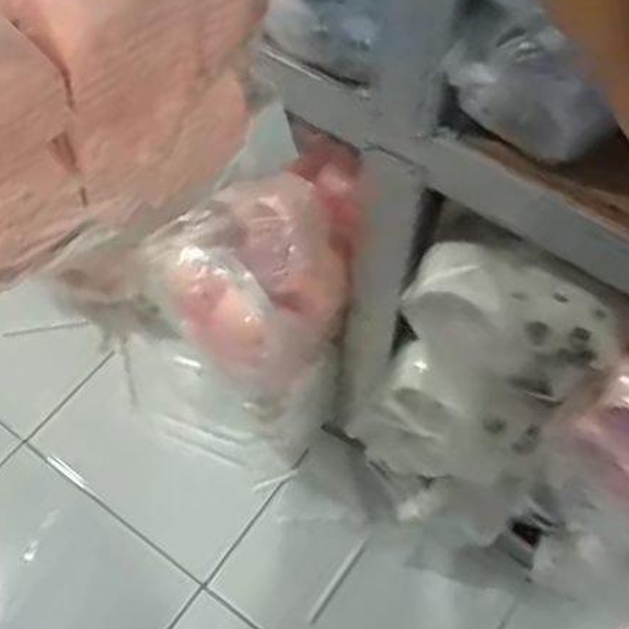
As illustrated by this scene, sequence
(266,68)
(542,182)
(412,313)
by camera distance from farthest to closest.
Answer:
(412,313)
(266,68)
(542,182)

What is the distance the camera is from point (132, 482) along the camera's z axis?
56.93 inches

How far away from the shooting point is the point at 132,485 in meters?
1.443

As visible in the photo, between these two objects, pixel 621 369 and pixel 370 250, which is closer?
pixel 621 369

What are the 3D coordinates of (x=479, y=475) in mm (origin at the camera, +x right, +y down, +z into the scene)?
(206, 199, 1083)

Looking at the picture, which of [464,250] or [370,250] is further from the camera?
[370,250]

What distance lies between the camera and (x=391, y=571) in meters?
1.330

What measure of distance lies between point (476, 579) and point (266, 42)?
856mm

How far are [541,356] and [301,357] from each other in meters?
0.368

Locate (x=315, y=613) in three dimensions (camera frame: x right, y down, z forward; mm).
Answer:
(1, 450, 1316)

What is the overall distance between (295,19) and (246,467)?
0.867 m

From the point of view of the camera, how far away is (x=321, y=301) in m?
1.094

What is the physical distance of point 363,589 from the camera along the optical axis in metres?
1.318

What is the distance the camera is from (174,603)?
4.279 ft

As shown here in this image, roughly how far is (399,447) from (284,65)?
1.703 feet

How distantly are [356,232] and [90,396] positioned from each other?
0.660 meters

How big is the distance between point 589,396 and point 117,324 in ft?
3.157

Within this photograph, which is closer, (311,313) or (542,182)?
(542,182)

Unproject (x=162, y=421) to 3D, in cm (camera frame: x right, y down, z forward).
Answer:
(-25.9, 18.1, 144.9)

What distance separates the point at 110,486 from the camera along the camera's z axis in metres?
1.436

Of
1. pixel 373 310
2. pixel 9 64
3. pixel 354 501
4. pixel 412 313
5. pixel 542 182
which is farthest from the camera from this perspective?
pixel 354 501

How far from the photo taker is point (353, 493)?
1.379 meters

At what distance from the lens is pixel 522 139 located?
2.437 ft
